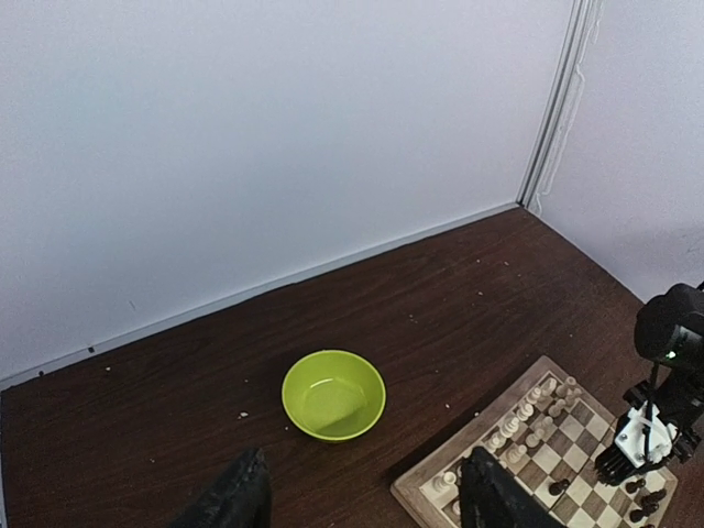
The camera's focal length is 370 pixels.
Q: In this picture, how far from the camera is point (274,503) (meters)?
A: About 0.336 meters.
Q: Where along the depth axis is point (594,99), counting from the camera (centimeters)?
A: About 63.4 centimeters.
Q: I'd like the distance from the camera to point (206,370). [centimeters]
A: About 44.9 centimeters.
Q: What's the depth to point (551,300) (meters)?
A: About 0.601 meters.
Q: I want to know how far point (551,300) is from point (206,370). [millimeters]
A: About 569 millimeters.
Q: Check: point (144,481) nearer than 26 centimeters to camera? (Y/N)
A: N.
